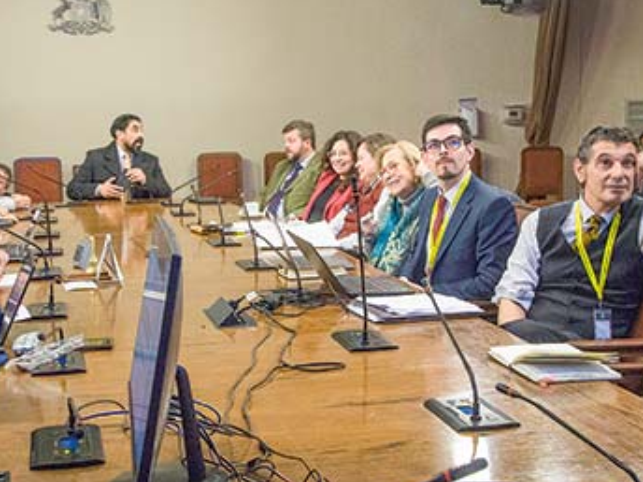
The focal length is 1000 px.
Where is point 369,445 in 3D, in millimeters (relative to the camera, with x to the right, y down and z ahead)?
(81, 349, 1699)

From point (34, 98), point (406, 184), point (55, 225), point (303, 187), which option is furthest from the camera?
point (34, 98)

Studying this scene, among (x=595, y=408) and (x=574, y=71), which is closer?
(x=595, y=408)

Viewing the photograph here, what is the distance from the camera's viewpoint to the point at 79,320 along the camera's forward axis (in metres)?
2.71

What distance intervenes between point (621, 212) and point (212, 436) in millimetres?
1852

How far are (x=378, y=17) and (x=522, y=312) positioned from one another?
5.69m

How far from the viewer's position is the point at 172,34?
8023mm

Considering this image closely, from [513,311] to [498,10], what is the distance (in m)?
6.03

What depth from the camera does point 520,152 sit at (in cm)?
886

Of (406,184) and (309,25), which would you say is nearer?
(406,184)

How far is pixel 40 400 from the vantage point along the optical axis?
1.97 m

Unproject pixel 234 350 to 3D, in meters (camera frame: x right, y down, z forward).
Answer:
(-0.21, 0.26, 2.38)

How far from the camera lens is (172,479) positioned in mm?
1534

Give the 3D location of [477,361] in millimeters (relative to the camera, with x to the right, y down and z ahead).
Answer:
(350, 271, 2253)

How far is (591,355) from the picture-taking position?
2.23 meters

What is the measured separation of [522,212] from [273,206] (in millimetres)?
2239

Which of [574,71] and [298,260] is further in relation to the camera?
[574,71]

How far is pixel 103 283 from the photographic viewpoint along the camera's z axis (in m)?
3.30

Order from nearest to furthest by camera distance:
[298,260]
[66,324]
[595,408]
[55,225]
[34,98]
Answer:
[595,408] → [66,324] → [298,260] → [55,225] → [34,98]

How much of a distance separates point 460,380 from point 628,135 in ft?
4.66

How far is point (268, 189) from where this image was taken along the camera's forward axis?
7.40 meters

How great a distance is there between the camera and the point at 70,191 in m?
6.92

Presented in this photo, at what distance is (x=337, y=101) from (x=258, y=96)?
0.68 metres
